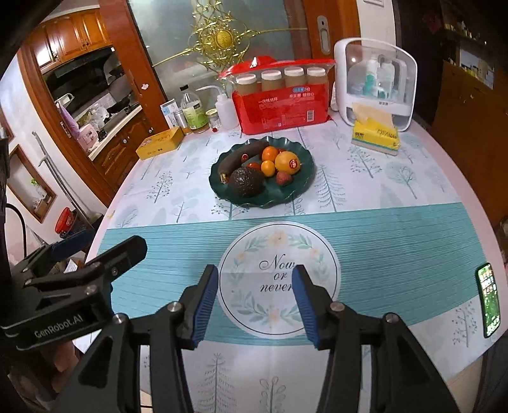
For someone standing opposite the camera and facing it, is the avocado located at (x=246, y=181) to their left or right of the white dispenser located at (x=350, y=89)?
Right.
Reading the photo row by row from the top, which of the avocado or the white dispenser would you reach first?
The white dispenser.
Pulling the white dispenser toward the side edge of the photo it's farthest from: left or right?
Left.
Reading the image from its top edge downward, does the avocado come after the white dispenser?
Yes.
